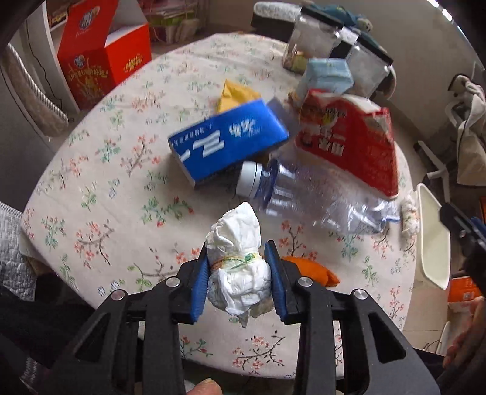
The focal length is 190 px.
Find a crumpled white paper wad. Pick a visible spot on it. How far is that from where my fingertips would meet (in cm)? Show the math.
Where the fingertips would meet: at (238, 250), depth ≈ 13.1 cm
Crumpled white paper wad: at (234, 231), depth ≈ 9.9 cm
Ahead = object depth − fingertip depth = 9.9 − 13.1 = -3.2 cm
Right of the fingertips ≈ -0.2 cm
Down from the fingertips ≈ -1.9 cm
Total distance = √(ahead² + right² + down²) = √((-3.2)² + (-0.2)² + (-1.9)²) = 3.7 cm
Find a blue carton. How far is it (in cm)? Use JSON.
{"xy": [228, 146], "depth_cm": 18.4}
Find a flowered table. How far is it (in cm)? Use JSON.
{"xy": [100, 194], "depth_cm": 18.8}
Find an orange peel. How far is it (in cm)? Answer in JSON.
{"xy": [313, 270], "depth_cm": 17.0}
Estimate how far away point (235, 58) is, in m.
0.333
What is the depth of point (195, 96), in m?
0.268
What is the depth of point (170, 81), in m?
0.276
